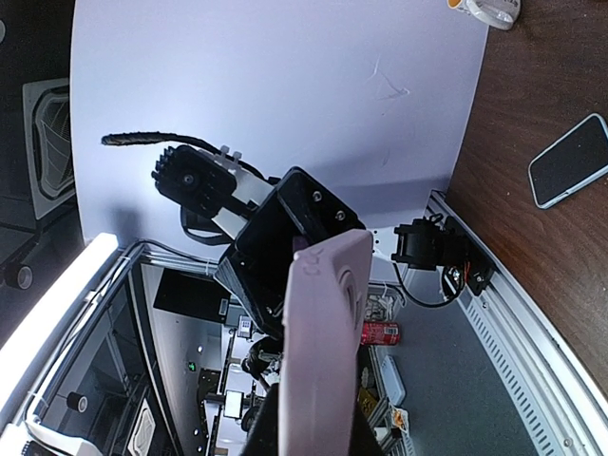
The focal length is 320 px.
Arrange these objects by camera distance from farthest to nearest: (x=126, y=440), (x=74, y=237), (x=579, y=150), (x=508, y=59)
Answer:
(x=126, y=440) → (x=74, y=237) → (x=508, y=59) → (x=579, y=150)

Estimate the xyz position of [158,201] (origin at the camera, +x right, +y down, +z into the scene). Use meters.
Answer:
(-0.372, -0.058, 0.737)

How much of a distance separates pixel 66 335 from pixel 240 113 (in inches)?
22.46

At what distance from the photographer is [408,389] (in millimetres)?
691

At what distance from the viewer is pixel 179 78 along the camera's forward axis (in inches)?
23.95

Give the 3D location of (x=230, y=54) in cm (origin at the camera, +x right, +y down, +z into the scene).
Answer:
(-16.3, -35.5, 59.4)

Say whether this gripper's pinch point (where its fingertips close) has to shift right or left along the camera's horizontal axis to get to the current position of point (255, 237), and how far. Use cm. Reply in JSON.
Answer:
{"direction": "left", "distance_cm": 3.9}

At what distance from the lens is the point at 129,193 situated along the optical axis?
0.72 metres

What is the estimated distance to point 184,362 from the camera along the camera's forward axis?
505.5 cm

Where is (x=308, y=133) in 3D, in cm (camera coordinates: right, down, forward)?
(-0.1, -19.9, 68.0)

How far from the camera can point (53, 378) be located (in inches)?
14.88

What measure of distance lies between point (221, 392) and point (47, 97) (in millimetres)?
3543

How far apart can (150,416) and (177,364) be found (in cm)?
104.0

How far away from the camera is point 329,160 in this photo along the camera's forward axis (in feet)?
2.33

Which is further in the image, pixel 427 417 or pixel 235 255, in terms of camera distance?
pixel 427 417

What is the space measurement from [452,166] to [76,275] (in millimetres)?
879

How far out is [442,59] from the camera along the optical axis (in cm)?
60.1

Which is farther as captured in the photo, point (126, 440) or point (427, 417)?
point (126, 440)

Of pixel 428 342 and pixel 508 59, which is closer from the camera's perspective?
pixel 508 59

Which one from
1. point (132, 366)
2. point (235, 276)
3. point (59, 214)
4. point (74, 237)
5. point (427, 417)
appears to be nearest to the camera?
point (235, 276)

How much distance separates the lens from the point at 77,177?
0.69 metres

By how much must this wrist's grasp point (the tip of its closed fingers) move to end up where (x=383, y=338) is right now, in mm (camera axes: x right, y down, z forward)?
(192, 240, 697)

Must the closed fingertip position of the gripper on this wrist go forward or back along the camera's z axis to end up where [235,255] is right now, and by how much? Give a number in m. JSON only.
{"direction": "forward", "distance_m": 0.132}

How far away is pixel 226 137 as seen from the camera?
67.5 cm

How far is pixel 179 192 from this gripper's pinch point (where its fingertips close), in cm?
16.1

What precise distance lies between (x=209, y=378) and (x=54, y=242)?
4.23 meters

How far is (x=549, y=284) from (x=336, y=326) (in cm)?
42.6
